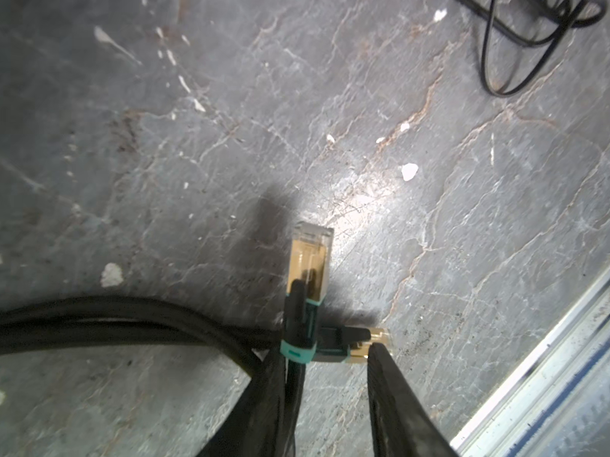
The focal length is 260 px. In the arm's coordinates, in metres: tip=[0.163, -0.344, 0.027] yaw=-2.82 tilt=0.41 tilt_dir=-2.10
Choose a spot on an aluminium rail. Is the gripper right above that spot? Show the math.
Aluminium rail: at (556, 356)
Going straight down, the gripper lands at: (319, 353)
Error right in the image ≈ 0.175 m
Error up in the image ≈ -0.056 m
Image right, in the arm's axes = (cos(yaw), sin(yaw)) = (cos(-2.82), sin(-2.82)) = (-0.949, -0.316)
Image up, in the arm's axes = (-sin(yaw), cos(yaw)) = (0.316, -0.949)
Move = error right * image right + error up * image up = 0.175 * (-0.949, -0.316) + (-0.056) * (0.316, -0.949) = (-0.184, -0.002) m
Target = tip + move = (0.163, -0.344) + (-0.184, -0.002) = (-0.021, -0.346) m
Distance to move = sqrt((-0.184)^2 + (-0.002)^2) = 0.184 m
Lined up (within 0.02 m)? 0.184 >= 0.02, so no
